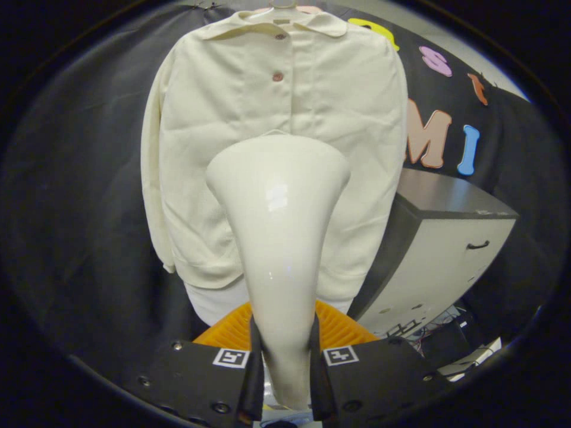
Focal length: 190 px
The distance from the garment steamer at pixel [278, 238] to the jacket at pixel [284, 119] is 0.193 m.
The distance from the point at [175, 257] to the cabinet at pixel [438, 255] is 0.498 m.
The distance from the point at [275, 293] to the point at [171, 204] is 0.243 m.
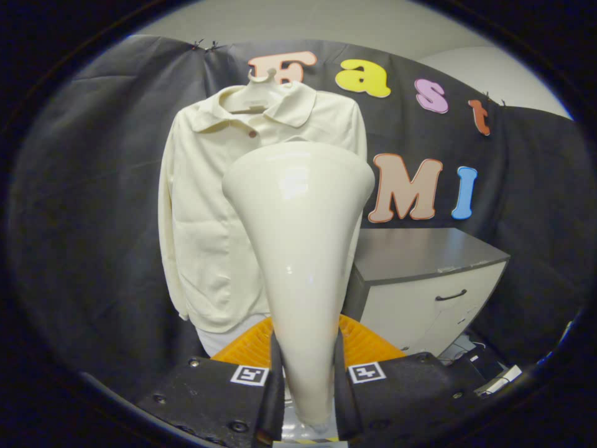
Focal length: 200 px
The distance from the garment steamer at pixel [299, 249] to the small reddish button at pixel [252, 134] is 0.311 m.
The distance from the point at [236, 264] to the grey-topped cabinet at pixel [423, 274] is 0.385 m.
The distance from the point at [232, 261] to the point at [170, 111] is 0.631 m.
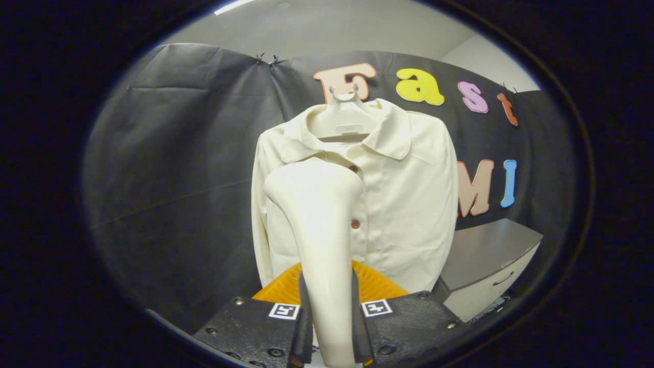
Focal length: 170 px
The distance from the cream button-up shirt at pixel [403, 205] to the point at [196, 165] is 0.532 m.
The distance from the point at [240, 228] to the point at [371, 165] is 0.445 m.
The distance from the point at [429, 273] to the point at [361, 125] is 0.347 m.
